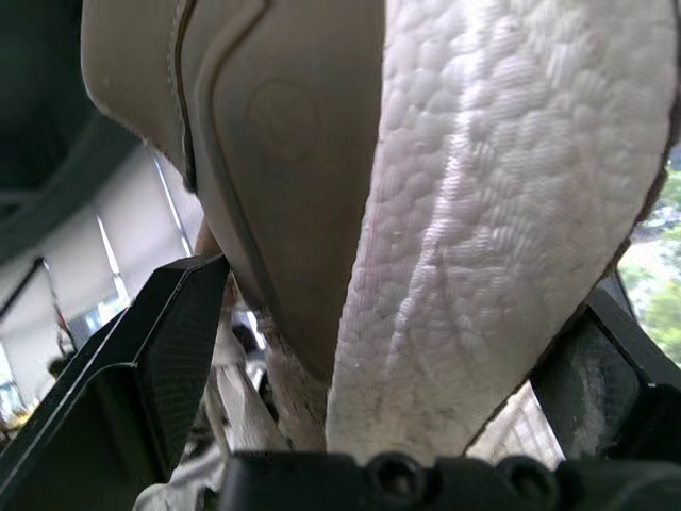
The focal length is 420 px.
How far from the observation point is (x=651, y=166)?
61mm

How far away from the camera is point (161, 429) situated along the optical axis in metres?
0.067

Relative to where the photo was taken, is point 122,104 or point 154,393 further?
point 122,104

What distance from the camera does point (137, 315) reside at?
69 mm

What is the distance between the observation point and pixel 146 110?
8.9 cm

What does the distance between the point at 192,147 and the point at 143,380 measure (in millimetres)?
47

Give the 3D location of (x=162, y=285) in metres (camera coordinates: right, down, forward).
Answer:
(-0.033, 0.005, 0.076)

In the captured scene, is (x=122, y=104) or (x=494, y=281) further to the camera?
(x=122, y=104)

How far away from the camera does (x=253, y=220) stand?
0.082m

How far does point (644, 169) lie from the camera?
0.200 ft

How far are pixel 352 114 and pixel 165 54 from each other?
4.0 centimetres

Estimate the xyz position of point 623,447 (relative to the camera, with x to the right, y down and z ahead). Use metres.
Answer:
(0.043, 0.030, 0.064)

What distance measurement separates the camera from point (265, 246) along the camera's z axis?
0.276 feet

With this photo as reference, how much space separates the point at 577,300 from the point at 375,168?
0.038m

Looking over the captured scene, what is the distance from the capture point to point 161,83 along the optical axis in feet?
0.274

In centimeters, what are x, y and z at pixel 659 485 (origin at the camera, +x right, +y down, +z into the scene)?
(3.6, 2.6, 4.7)

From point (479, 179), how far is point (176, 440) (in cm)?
6.6

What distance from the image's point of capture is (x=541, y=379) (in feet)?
0.267

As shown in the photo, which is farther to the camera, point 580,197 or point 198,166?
point 198,166

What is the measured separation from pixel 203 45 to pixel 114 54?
0.091ft
